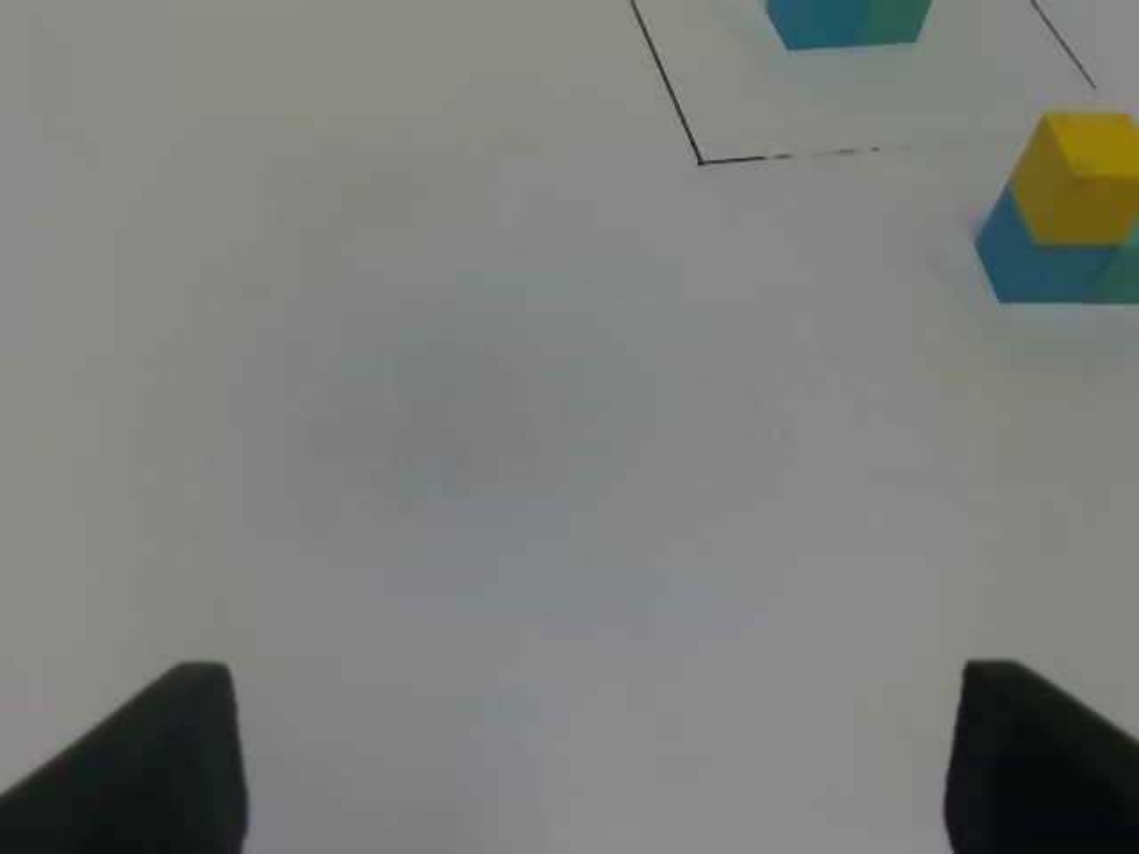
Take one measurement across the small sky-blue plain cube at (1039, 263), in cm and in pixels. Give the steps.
Real span ≈ 5.6 cm
Endpoints: (981, 231), (1090, 292)
Apparent span = √((1090 - 981)² + (292 - 231)²) = 125 px
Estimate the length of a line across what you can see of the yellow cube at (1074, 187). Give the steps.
Real span ≈ 5.4 cm
Endpoints: (1074, 114), (1074, 242)
Apparent span = 242 - 114 = 128 px
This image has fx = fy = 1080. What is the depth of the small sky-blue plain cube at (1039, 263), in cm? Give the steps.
Distance from the camera = focal length · real span / apparent span = 1080 · 5.6 / 125 = 48.4 cm
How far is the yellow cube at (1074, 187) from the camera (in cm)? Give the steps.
Distance from the camera = focal length · real span / apparent span = 1080 · 5.4 / 128 = 45.6 cm
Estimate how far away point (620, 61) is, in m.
0.59
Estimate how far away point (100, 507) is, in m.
0.39
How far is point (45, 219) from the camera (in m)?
0.48
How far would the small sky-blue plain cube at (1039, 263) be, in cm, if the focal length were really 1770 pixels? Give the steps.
Distance from the camera = focal length · real span / apparent span = 1770 · 5.6 / 125 = 79.3 cm
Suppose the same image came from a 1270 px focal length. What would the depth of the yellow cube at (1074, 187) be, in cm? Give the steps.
Distance from the camera = focal length · real span / apparent span = 1270 · 5.4 / 128 = 53.6 cm
